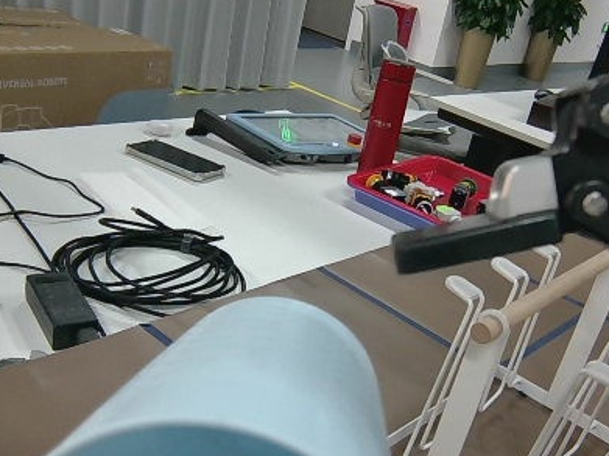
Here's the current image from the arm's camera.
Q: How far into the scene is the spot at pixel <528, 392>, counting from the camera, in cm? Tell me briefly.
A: The spot at pixel <528, 392> appears at a camera distance of 66.7 centimeters.
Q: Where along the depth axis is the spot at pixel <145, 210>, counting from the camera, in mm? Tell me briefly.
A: The spot at pixel <145, 210> lies at roughly 1059 millimeters from the camera.
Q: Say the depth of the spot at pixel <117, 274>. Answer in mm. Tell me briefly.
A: The spot at pixel <117, 274> has a depth from the camera of 856 millimeters.
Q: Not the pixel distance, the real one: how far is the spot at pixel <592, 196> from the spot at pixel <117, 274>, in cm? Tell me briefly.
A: distance from the spot at pixel <592, 196> to the spot at pixel <117, 274> is roughly 76.2 centimeters
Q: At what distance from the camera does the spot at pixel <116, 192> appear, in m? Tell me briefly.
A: Seen from the camera, the spot at pixel <116, 192> lies at a depth of 1.103 meters.
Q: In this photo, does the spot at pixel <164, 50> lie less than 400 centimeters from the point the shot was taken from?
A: Yes
